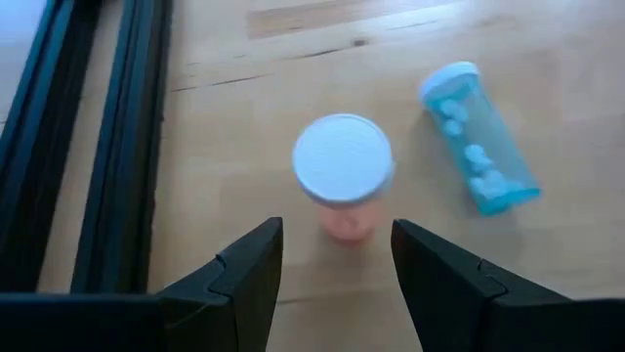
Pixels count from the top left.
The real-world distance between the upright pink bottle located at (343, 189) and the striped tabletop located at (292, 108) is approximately 91 mm.
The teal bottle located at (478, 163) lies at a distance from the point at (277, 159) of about 92 mm.
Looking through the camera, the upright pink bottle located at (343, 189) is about 90 mm away.
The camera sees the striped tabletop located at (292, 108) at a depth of 169 mm.
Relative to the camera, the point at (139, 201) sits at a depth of 146 mm.
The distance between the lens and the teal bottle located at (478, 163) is 137 mm.
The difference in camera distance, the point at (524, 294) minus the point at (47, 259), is -92 mm.
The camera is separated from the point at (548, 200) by 134 mm.
